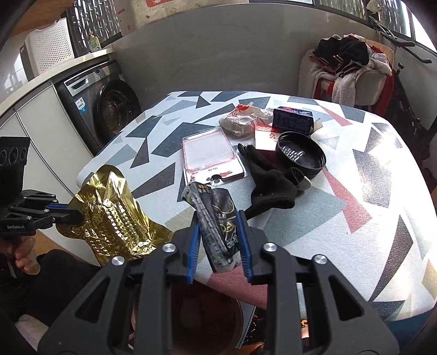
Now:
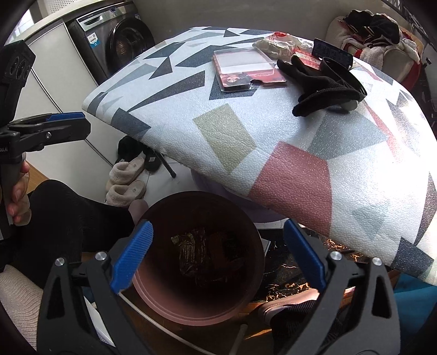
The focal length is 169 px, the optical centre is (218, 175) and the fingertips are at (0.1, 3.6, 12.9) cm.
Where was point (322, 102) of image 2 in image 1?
[268, 206]
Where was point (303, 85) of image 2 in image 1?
[255, 181]
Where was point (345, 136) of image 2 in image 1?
[294, 224]
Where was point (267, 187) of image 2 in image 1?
[219, 280]
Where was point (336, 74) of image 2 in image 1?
[288, 159]
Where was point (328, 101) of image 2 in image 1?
[272, 204]
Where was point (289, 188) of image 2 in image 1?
[234, 280]
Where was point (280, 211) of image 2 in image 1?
[230, 295]
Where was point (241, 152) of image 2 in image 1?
[200, 255]
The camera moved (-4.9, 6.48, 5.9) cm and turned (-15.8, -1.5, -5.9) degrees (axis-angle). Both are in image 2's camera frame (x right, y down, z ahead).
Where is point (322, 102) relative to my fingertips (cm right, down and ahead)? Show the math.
Same point in image 1: (268, 206)
Lens distortion: too large to triangulate
Depth by eye ~ 13.3 cm
Right of the camera ~ 10.3 cm
Down from the camera ~ -7.2 cm
From the fingertips = (right, down, depth) - fingertips = (10.3, -7.2, 13.3) - (0.1, 3.6, 12.9) = (10.2, -10.8, 0.4) cm
Would the fingertips close on that exact spot? no
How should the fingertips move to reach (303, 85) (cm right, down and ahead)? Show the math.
Same point in image 1: (255, 181)
Lens distortion: too large to triangulate
Depth by eye ~ 18.0 cm
Right of the camera ~ 11.3 cm
Down from the camera ~ -12.0 cm
From the fingertips = (right, down, depth) - fingertips = (11.3, -12.0, 18.0) - (0.1, 3.6, 12.9) = (11.2, -15.6, 5.1) cm
Would the fingertips close on that exact spot? no
